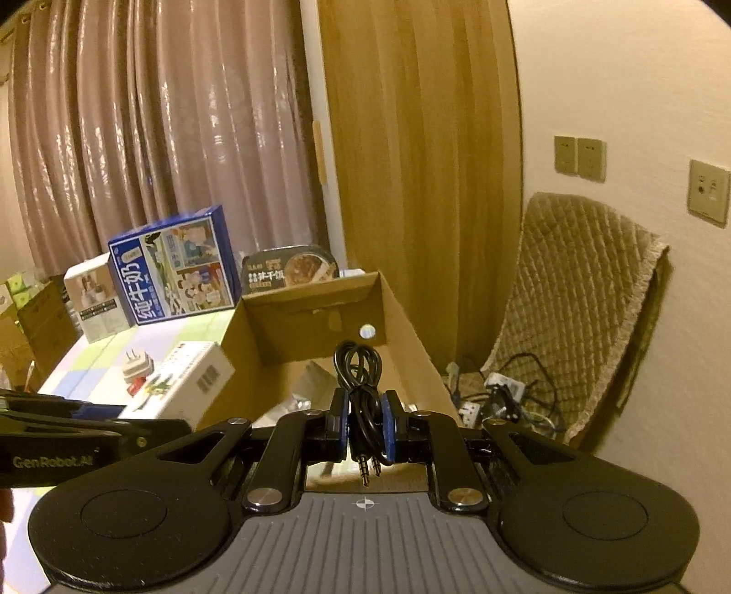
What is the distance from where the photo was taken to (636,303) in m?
0.439

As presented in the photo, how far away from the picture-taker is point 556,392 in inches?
26.86

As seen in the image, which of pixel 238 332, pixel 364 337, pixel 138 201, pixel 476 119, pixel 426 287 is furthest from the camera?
pixel 138 201

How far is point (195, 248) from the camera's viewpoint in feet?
2.152

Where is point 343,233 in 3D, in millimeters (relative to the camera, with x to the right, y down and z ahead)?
(-50, -202, 816)

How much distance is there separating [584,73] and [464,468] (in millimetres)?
793

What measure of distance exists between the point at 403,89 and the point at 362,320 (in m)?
0.556

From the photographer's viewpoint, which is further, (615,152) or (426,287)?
(426,287)

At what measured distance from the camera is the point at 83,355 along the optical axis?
614 mm

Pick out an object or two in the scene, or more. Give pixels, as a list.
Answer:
- coiled cable [361,388]

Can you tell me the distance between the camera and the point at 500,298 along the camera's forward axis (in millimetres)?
980

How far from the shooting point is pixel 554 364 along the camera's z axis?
2.262 feet

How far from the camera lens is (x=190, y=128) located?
4.220ft

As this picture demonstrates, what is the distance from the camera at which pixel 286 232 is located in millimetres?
1578

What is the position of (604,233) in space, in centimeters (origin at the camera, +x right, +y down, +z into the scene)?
(44.8, -15.5, 51.0)

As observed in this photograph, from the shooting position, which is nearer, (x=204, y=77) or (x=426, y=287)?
(x=426, y=287)

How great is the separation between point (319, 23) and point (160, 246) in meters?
0.617

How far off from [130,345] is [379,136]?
74.1cm
